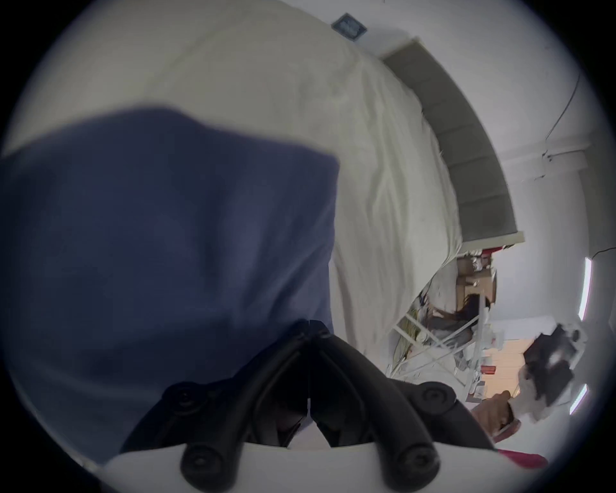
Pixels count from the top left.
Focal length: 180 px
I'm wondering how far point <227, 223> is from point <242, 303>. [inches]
Straight line: 1.9 in.
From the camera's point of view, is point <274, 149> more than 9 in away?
no
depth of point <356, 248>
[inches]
I'd estimate 7.0 in.
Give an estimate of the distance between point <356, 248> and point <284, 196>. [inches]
It comes to 3.6 in.
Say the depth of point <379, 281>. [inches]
Estimated at 8.0 in.
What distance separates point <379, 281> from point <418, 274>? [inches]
Around 5.8 in.
